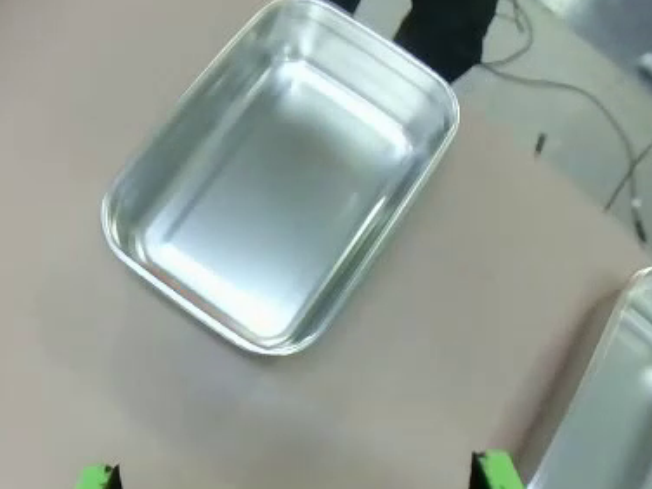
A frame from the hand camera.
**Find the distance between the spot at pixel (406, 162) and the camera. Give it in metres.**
0.379 metres

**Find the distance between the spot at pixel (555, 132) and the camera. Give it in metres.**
1.490 metres

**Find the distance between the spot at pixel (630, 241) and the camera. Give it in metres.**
0.409 metres

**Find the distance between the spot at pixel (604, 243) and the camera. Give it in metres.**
0.403 metres

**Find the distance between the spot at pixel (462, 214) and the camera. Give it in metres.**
0.388 metres

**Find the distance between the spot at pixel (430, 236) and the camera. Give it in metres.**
0.380 metres

